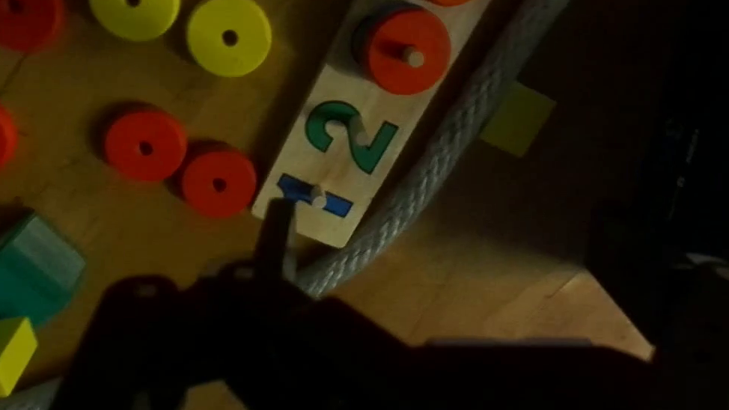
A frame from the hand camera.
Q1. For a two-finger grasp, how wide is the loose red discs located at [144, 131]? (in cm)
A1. 4 centimeters

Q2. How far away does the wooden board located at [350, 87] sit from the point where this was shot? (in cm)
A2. 25 centimeters

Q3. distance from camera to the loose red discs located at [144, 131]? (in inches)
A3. 10 inches

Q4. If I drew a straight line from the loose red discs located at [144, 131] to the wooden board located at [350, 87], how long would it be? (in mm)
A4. 97 millimeters

